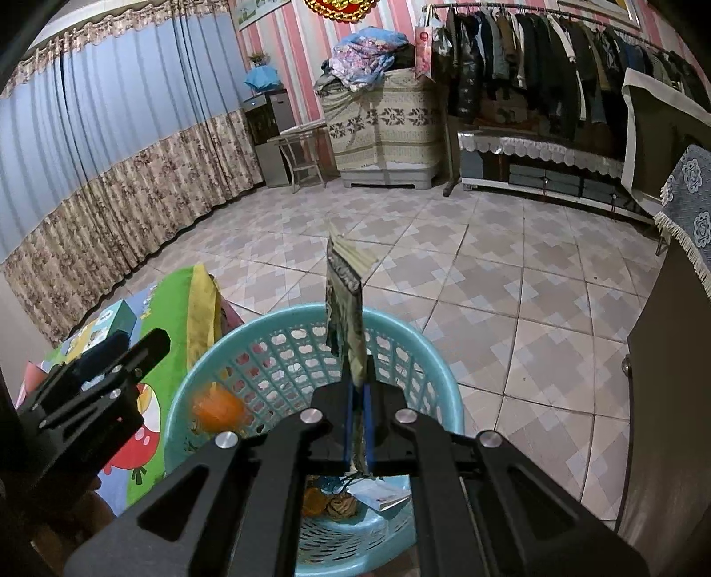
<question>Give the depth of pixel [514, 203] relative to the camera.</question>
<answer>143.9 centimeters</answer>
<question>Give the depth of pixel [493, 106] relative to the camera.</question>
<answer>144.1 centimeters</answer>
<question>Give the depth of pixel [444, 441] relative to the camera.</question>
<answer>6.1 centimeters</answer>
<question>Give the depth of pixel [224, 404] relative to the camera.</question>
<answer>24.4 centimeters</answer>
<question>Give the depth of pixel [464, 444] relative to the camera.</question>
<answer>6.4 centimeters</answer>
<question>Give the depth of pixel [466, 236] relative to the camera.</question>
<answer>124.0 centimeters</answer>
